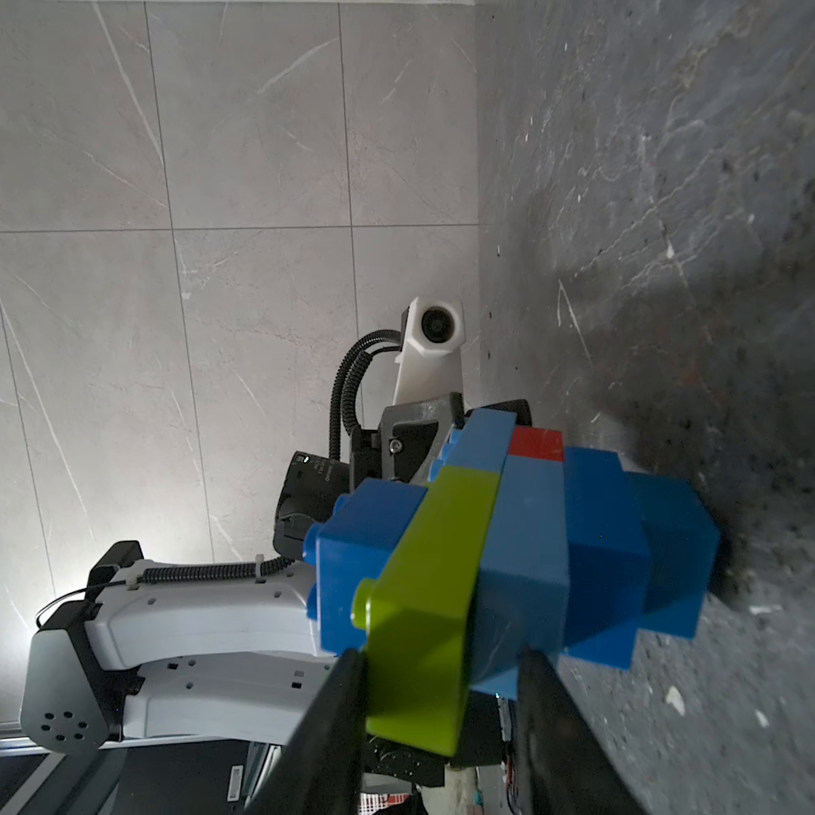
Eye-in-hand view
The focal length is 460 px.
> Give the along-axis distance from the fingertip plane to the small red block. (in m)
0.068 meters
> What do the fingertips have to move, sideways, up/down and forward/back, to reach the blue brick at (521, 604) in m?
0.013 meters to the right; 0.017 meters up; 0.001 meters forward
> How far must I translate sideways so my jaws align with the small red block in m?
0.027 meters to the right
